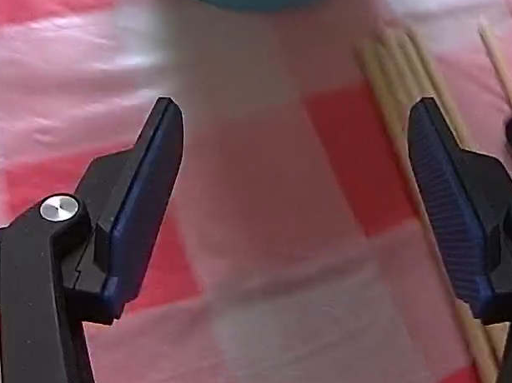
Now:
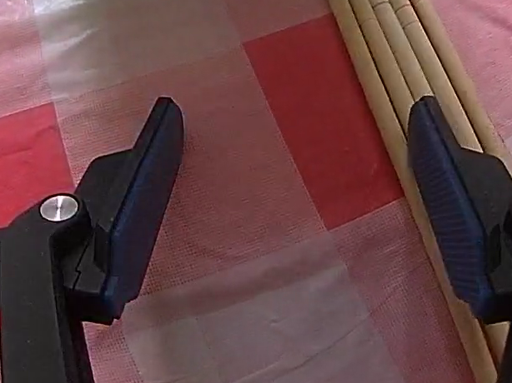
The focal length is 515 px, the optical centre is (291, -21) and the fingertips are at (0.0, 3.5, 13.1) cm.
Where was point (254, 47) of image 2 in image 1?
[309, 104]
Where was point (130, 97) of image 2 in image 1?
[206, 138]
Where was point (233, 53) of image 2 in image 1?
[292, 108]
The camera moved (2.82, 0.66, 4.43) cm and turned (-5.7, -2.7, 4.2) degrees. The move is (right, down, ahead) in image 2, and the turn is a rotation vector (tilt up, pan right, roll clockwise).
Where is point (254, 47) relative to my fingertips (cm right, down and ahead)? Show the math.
Match in image 1: (309, 104)
Lens distortion: small
Corrected for the turn = (309, 104) rotated by (5.7, 2.7, -4.2) degrees = (340, 49)
Parallax in x = 340 − 254 = 86 px
Pixels from centre = 340 − 291 = 49 px
Depth = (focal length × move right − pixels from centre × move ahead) / parallax = (515 × 2.82 − 49 × 4.43) / 86 = (1452.3 − 217.07) / 86 = 1235.23 / 86 = 14.4 cm
Right of the camera = (x − centre x) × depth / focal length = (254 − 291) × 14.4 / 515 = -1.0 cm
Down from the camera = (y − centre y) × depth / focal length = (47 − (-21)) × 14.4 / 515 = 1.9 cm
Offset = (right, down, depth) − fingertips = (-1.0, 1.9, 14.4) − (0.0, 3.5, 13.1) = (-1.0, -1.6, 1.3) cm
Would closing now pinch that exact spot? no
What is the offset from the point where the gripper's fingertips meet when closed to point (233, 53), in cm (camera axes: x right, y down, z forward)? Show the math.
Match in image 1: (292, 108)
Lens distortion: small
Corrected for the turn = (292, 108) rotated by (5.7, 2.7, -4.2) degrees = (323, 54)
Parallax in x = 323 − 233 = 90 px
Pixels from centre = 323 − 291 = 32 px
Depth = (focal length × move right − pixels from centre × move ahead) / parallax = (515 × 2.82 − 32 × 4.43) / 90 = (1452.3 − 141.76) / 90 = 1310.54 / 90 = 14.6 cm
Right of the camera = (x − centre x) × depth / focal length = (233 − 291) × 14.6 / 515 = -1.6 cm
Down from the camera = (y − centre y) × depth / focal length = (53 − (-21)) × 14.6 / 515 = 2.1 cm
Offset = (right, down, depth) − fingertips = (-1.6, 2.1, 14.6) − (0.0, 3.5, 13.1) = (-1.6, -1.4, 1.5) cm
Would closing now pinch that exact spot? no
